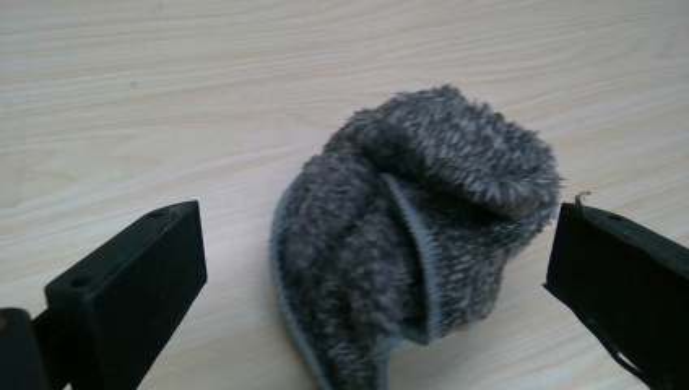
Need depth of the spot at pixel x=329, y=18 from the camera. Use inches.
Roughly 11.0 inches from the viewpoint.
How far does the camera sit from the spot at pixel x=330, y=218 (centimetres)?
About 12.6 centimetres.
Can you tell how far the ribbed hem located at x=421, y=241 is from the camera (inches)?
The depth is 4.1 inches.
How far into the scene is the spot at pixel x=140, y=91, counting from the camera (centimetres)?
Maybe 21.7 centimetres.
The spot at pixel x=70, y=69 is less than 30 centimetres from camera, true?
Yes
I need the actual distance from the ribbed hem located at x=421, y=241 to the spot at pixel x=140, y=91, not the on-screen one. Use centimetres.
That's roughly 20.2 centimetres.
